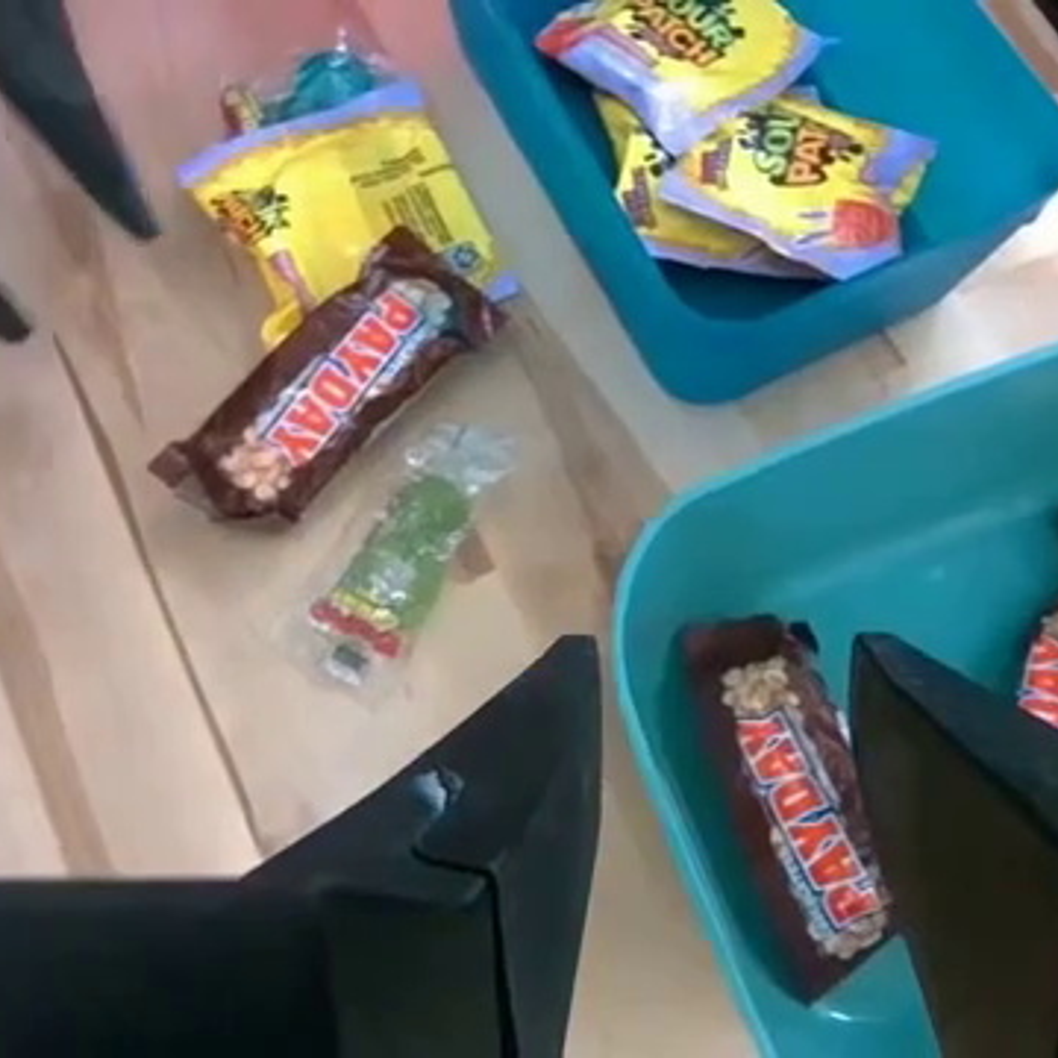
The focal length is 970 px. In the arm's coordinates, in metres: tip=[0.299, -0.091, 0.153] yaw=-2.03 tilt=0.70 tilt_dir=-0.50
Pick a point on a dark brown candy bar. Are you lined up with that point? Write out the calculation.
Dark brown candy bar: pixel (771, 730)
Where the gripper would land if lowered vertically: (676, 791)
Offset right in the picture ~ 0.023 m
Offset up in the picture ~ 0.014 m
Picture right, in the arm's axes = (cos(yaw), sin(yaw)) = (cos(-2.03), sin(-2.03)) = (-0.443, -0.896)
Picture up, in the arm's axes = (-sin(yaw), cos(yaw)) = (0.896, -0.443)
Move = offset right * picture right + offset up * picture up = 0.023 * (-0.443, -0.896) + 0.014 * (0.896, -0.443) = (0.002, -0.027) m
Target = tip + move = (0.299, -0.091) + (0.002, -0.027) = (0.301, -0.118) m
Length of the move = sqrt(0.002**2 + (-0.027)**2) = 0.027 m
Lined up (within 0.02 m)? 0.027 >= 0.02, so no
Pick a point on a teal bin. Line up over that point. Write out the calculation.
Teal bin: pixel (877, 530)
Where the gripper would land if lowered vertically: (676, 791)
Offset right in the picture ~ 0.057 m
Offset up in the picture ~ 0.072 m
Picture right, in the arm's axes = (cos(yaw), sin(yaw)) = (cos(-2.03), sin(-2.03)) = (-0.443, -0.896)
Picture up, in the arm's axes = (-sin(yaw), cos(yaw)) = (0.896, -0.443)
Move = offset right * picture right + offset up * picture up = 0.057 * (-0.443, -0.896) + 0.072 * (0.896, -0.443) = (0.039, -0.083) m
Target = tip + move = (0.299, -0.091) + (0.039, -0.083) = (0.338, -0.174) m
Length of the move = sqrt(0.039**2 + (-0.083)**2) = 0.092 m
Lined up before moving (within 0.02 m)? 0.092 >= 0.02, so no
